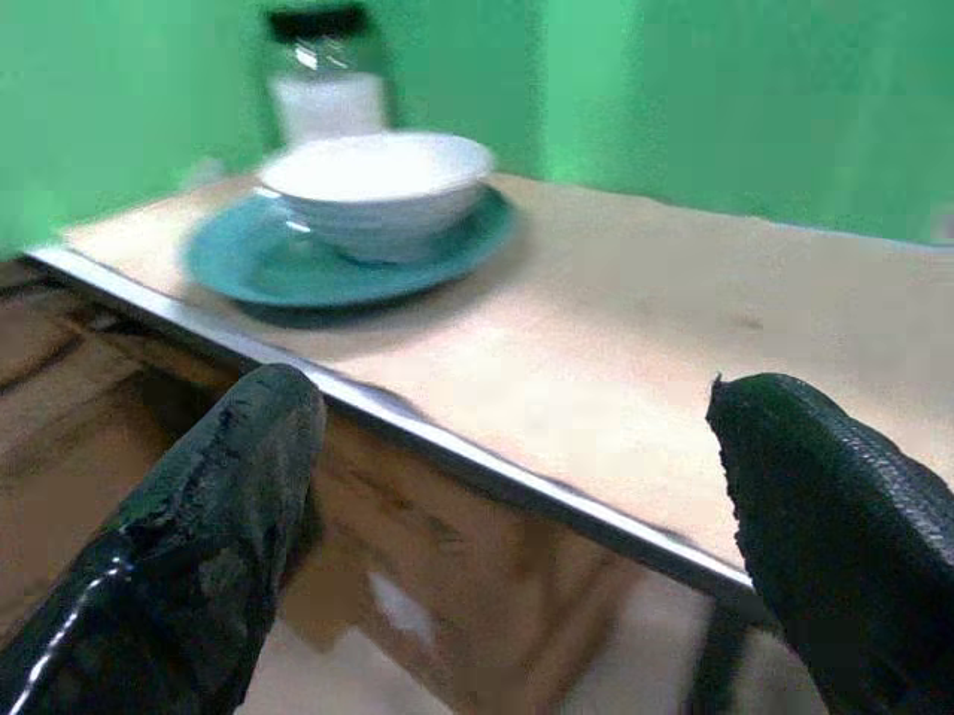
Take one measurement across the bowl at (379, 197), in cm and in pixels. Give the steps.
Actual size ≈ 12.4 cm
Edge pixels: (279, 197), (480, 197)
Size in the image = 480 - 279 = 201 px
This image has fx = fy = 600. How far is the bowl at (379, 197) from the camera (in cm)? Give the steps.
Distance from the camera = focal length * actual size / size in the image = 600 * 12.4 / 201 = 37.0 cm
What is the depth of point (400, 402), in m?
0.286
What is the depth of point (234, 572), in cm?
6.6
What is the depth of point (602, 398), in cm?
28.4
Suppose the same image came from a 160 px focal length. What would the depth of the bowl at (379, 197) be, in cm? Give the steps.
Distance from the camera = focal length * actual size / size in the image = 160 * 12.4 / 201 = 9.9 cm
